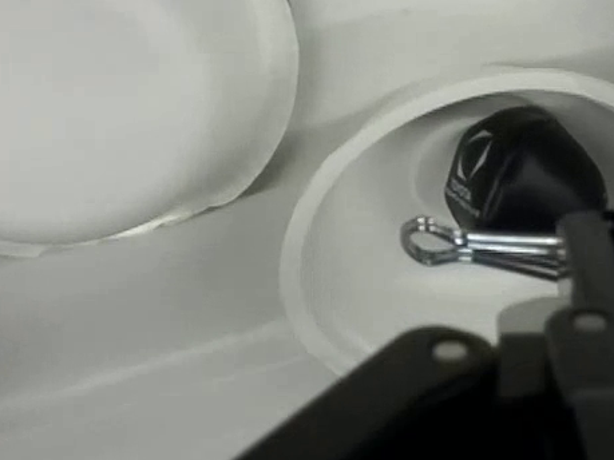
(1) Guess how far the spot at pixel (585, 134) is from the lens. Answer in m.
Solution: The camera is 0.356 meters from the spot at pixel (585, 134).
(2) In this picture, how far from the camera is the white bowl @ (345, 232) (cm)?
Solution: Roughly 37.7 centimeters.
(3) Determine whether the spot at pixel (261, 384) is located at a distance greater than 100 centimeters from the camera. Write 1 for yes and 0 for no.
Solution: 0
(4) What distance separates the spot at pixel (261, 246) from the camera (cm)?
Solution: The spot at pixel (261, 246) sits about 39.8 centimeters away.
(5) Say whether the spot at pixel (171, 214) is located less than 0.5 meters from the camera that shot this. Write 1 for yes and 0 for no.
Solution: 1
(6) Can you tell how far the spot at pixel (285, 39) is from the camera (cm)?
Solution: About 32.7 centimeters from the camera.
